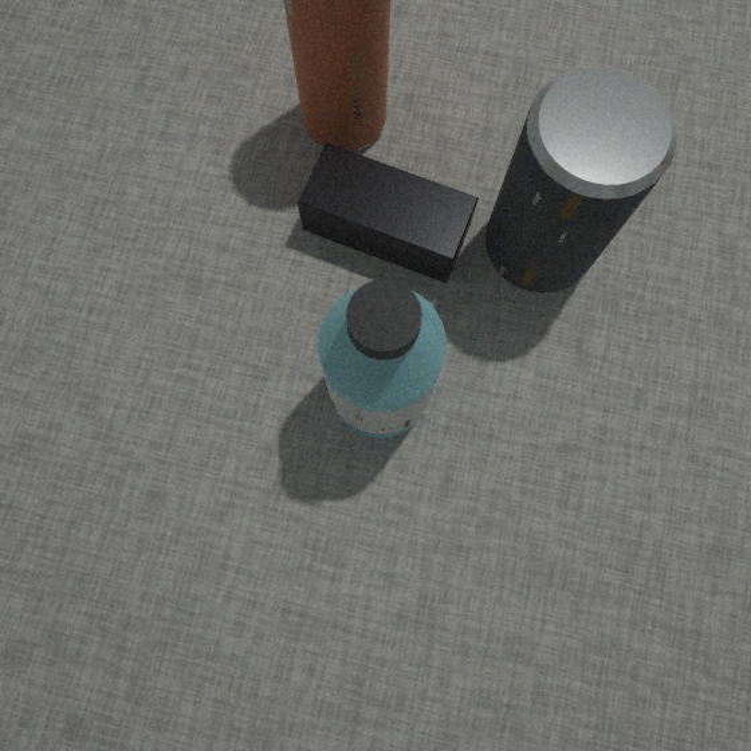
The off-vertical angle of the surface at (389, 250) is 0°.
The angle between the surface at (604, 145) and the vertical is 90°.
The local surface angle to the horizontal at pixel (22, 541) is 0°.
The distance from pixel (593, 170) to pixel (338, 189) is 14.8 centimeters.
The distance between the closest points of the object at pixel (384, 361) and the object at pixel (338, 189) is 4.5 centimeters.
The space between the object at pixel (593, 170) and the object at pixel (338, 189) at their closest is 1.0 centimeters.
